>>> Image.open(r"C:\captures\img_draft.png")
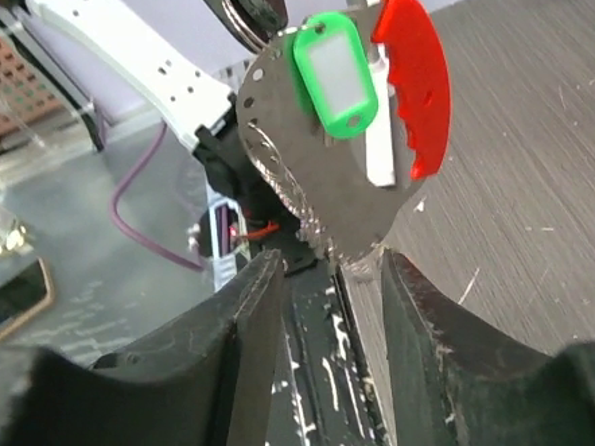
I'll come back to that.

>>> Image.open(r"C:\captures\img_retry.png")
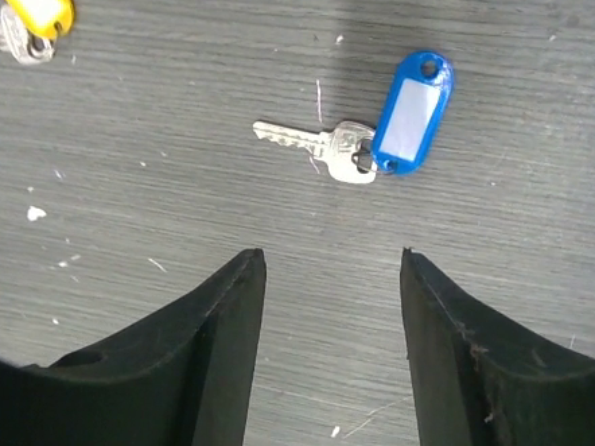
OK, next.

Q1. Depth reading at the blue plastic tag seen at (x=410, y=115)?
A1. 7.6 inches

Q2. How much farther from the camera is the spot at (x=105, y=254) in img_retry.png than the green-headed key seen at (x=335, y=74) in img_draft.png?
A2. 4.1 inches

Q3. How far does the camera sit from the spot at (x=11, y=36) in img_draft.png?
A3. 28.1 inches

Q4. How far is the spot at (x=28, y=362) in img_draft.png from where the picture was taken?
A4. 1.4 inches

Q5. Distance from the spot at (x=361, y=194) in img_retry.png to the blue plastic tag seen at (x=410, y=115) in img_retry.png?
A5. 1.6 inches

